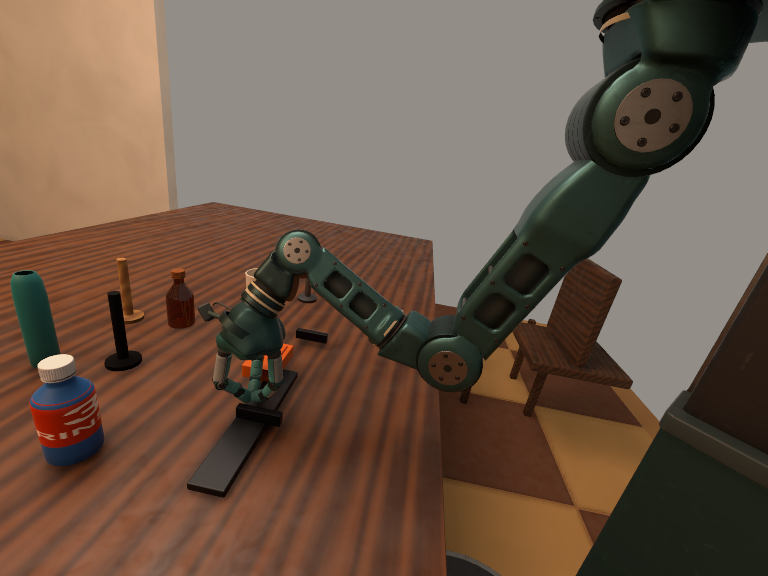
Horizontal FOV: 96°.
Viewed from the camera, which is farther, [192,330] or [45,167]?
[45,167]

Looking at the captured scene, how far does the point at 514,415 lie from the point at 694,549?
5.661 feet

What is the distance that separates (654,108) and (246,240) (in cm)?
140.2

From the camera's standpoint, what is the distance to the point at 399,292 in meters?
1.163

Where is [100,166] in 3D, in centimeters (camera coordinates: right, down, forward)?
(-220.1, -94.3, 267.1)

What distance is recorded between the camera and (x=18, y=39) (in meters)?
2.419

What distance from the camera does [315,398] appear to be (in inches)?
24.53

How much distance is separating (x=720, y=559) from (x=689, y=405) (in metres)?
0.111

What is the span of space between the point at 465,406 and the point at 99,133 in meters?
3.224

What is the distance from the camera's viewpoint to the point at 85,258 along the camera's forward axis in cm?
103.4

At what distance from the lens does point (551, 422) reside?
1851mm

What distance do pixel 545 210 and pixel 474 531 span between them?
51.00 inches

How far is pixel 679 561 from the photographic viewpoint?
0.277 m

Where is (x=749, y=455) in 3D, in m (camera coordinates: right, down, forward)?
(0.253, 0.116, 0.238)

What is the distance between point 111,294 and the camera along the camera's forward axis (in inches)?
22.77

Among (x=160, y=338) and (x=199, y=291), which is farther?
(x=199, y=291)

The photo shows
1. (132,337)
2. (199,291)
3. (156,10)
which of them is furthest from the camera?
(156,10)

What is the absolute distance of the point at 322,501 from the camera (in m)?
0.447

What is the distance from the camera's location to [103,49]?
2.374 meters

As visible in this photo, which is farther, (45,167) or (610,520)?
(45,167)

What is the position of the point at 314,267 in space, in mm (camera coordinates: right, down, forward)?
(-98, -29, 486)

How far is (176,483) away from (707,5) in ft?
2.380

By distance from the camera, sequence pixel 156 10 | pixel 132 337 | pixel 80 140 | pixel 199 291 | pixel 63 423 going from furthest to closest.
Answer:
pixel 80 140 > pixel 156 10 > pixel 199 291 > pixel 132 337 > pixel 63 423
